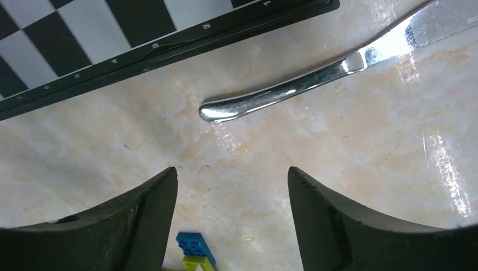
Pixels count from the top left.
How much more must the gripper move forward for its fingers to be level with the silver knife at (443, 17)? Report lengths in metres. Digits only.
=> 0.050
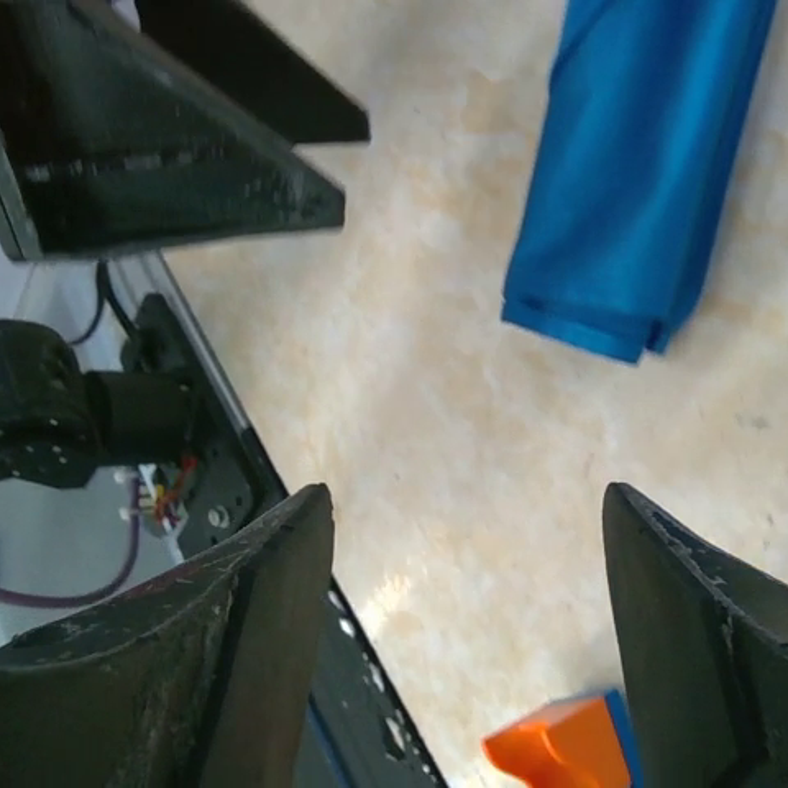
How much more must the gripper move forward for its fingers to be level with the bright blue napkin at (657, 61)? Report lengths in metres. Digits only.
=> 0.172
